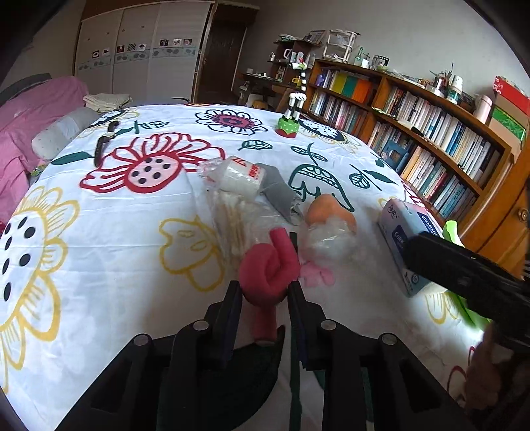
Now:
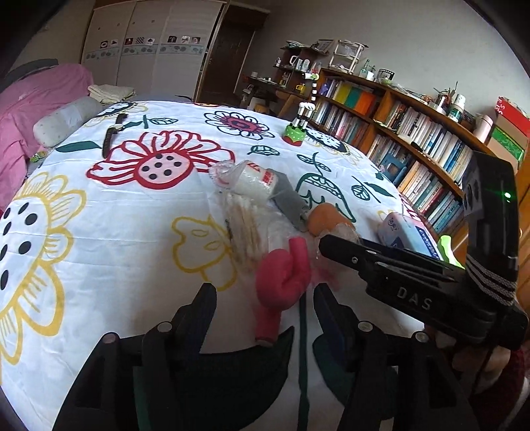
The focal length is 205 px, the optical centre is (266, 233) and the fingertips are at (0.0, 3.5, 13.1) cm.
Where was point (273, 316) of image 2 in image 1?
[267, 313]
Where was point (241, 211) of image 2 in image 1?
[226, 209]
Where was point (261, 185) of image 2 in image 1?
[248, 180]
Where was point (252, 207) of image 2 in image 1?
[239, 203]
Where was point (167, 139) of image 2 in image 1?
[157, 142]
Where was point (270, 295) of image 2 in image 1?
[255, 292]
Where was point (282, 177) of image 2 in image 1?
[271, 171]
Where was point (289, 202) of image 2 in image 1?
[280, 195]
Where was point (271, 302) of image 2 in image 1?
[257, 299]
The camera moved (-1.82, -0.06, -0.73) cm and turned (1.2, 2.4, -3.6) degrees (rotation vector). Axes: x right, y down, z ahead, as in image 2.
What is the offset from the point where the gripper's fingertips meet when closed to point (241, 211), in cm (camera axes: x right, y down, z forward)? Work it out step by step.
Match in image 1: (226, 209)
Lens distortion: small
Without the rotation = (226, 209) rotated by (-1.2, -2.4, 3.6) degrees = (219, 210)
Disparity in x = 219 - 241 = -22 px
Pixels from centre = 219 - 266 = -47 px
Depth = (focal length × move right - pixels from centre × move ahead) / disparity = (205 × (-1.82) - (-47) × (-0.73)) / (-22) = (-373.1 - 34.31) / (-22) = -407.41 / (-22) = 18.5 cm
Right of the camera = (x - centre x) × depth / focal length = (241 - 266) × 18.5 / 205 = -2.3 cm
Down from the camera = (y - centre y) × depth / focal length = (211 - 233) × 18.5 / 205 = -2.0 cm
From the fingertips = (right, down, depth) - fingertips = (-2.3, -2.0, 18.5) - (0.0, 3.5, 13.1) = (-2.3, -5.5, 5.4) cm
If I closed now, would that point be between the fingertips? no
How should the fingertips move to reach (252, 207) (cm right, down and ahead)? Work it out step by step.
Match in image 1: (239, 203)
Lens distortion: small
Without the rotation = (239, 203) rotated by (-1.2, -2.4, 3.6) degrees = (232, 205)
Disparity in x = 232 - 252 = -20 px
Pixels from centre = 232 - 266 = -34 px
Depth = (focal length × move right - pixels from centre × move ahead) / disparity = (205 × (-1.82) - (-34) × (-0.73)) / (-20) = (-373.1 - 24.82) / (-20) = -397.92 / (-20) = 19.9 cm
Right of the camera = (x - centre x) × depth / focal length = (252 - 266) × 19.9 / 205 = -1.4 cm
Down from the camera = (y - centre y) × depth / focal length = (207 - 233) × 19.9 / 205 = -2.5 cm
From the fingertips = (right, down, depth) - fingertips = (-1.4, -2.5, 19.9) - (0.0, 3.5, 13.1) = (-1.4, -6.0, 6.8) cm
If I closed now, would that point be between the fingertips? no
